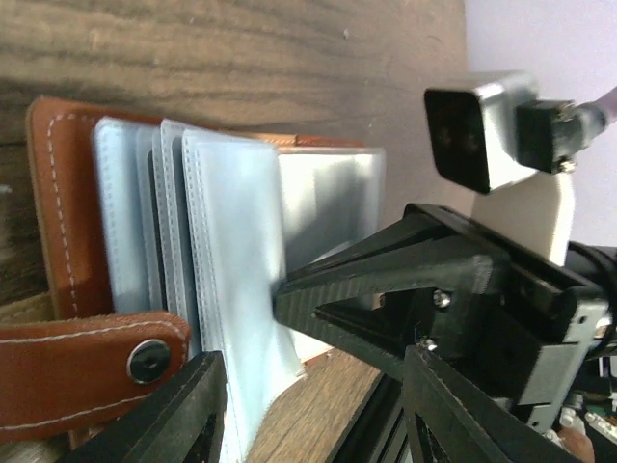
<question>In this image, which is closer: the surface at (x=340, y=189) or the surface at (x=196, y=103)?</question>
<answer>the surface at (x=196, y=103)</answer>
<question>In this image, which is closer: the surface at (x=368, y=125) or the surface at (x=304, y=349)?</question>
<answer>the surface at (x=304, y=349)</answer>
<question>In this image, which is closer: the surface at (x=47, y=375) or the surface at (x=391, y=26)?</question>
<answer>the surface at (x=47, y=375)</answer>
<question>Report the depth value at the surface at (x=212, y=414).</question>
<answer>0.086 m</answer>
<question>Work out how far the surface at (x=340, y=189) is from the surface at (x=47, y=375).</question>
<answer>0.133 m</answer>
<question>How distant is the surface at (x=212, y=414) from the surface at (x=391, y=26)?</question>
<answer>0.298 m</answer>
